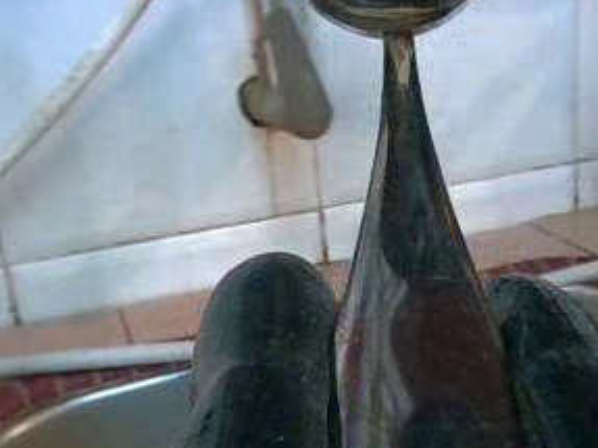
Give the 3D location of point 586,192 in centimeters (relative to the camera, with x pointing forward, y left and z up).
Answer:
(59.5, -20.6, 2.2)

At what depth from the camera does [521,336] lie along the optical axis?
0.084 meters

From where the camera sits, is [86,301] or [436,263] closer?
[436,263]

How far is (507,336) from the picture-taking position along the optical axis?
8.6cm

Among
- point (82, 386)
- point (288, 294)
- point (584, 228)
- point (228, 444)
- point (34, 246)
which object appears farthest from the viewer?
point (584, 228)

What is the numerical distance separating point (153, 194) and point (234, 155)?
5.3 centimetres

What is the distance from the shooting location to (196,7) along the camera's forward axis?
478 mm

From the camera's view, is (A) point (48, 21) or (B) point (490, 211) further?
(B) point (490, 211)

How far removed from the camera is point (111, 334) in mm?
466

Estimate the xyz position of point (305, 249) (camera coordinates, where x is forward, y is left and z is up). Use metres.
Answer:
(0.532, -0.003, -0.017)

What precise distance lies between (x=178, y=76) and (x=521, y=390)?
16.85 inches

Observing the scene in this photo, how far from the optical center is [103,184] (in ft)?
1.589

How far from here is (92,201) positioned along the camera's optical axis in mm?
485

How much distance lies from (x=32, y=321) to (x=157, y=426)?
0.112 meters

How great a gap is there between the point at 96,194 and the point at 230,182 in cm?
7.8

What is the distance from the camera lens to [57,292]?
1.605 feet

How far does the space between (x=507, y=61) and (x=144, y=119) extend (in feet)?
0.785

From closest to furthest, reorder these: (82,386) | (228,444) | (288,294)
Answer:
(228,444), (288,294), (82,386)

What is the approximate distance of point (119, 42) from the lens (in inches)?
17.04

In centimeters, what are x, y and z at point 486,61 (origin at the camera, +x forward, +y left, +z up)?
(54.7, -12.1, 10.5)

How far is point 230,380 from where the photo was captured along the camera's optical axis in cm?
7.6

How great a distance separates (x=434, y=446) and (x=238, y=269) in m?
0.034
